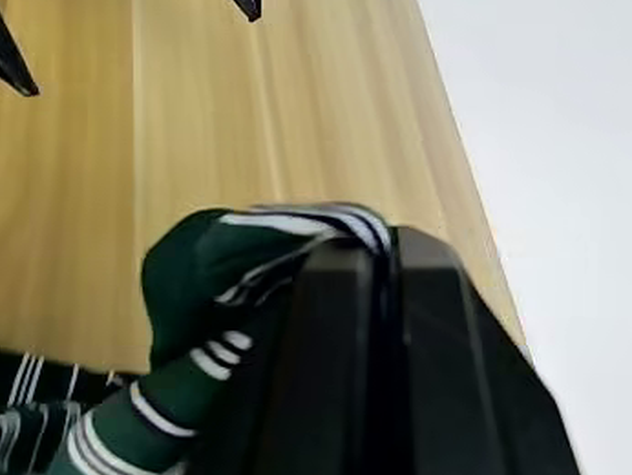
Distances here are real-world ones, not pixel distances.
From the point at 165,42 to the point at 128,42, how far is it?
31 mm

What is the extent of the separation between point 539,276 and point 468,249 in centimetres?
9.9

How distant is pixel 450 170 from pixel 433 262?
64.6cm

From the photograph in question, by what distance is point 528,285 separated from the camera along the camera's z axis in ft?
2.259

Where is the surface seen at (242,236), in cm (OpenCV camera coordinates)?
(-1.2, 0.0, 9.4)

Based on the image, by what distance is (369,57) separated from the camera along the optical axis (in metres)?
0.631

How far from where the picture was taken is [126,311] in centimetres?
29.3

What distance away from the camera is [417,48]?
0.739 metres

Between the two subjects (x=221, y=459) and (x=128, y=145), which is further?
(x=128, y=145)

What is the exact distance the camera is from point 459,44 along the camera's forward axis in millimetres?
754

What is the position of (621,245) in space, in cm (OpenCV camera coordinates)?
(35.5, 0.9, 64.0)

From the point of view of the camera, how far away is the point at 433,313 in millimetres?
69

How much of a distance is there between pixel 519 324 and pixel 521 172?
190mm

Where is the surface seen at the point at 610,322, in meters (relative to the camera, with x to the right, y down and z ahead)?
(0.339, 0.097, 0.640)

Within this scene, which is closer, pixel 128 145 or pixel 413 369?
pixel 413 369

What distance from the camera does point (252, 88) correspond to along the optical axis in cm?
43.1

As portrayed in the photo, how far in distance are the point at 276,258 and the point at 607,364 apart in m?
0.654

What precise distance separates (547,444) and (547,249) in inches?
26.63

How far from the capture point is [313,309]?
70 mm

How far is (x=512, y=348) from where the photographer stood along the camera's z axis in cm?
6.7
